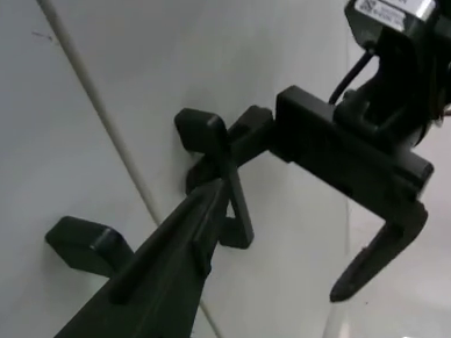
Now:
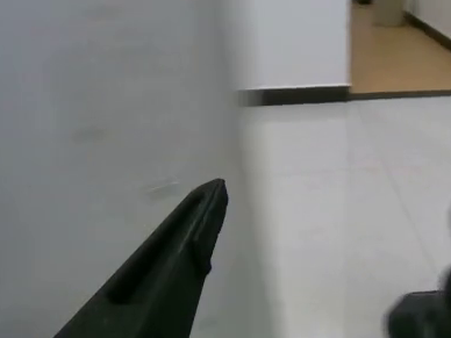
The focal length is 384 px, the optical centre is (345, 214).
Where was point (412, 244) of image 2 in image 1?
out of view
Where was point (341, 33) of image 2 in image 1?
out of view
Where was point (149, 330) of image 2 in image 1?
on the gripper
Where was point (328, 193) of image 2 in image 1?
out of view
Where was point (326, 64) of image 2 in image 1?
out of view
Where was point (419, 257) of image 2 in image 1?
out of view
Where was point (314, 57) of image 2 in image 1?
out of view
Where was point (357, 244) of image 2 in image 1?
out of view
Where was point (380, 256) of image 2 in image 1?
out of view
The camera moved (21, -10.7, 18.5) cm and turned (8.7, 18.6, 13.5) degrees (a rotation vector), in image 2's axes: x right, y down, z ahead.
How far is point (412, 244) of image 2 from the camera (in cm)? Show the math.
In image 1: out of view, so can't triangulate
Depth by eye ≈ 114.8 cm
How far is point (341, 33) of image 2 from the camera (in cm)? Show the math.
In image 1: out of view, so can't triangulate
Depth by eye ≈ 170.9 cm
